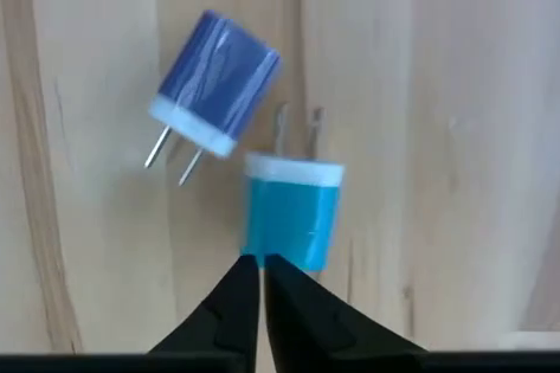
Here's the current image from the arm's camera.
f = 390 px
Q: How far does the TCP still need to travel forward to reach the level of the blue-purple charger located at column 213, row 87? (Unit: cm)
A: 2
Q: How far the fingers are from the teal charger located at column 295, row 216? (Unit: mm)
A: 22
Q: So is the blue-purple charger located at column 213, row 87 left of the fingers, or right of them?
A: left
